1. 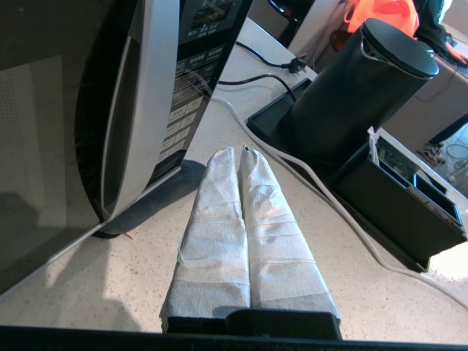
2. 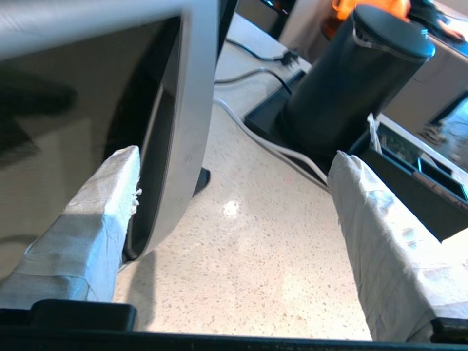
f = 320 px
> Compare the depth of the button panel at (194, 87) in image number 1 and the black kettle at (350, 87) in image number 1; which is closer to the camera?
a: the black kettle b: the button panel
b
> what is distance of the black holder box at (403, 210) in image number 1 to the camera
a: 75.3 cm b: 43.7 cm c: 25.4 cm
b
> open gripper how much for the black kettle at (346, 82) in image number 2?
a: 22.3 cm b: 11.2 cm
b
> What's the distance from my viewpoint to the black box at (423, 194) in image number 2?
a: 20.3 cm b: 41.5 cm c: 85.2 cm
b
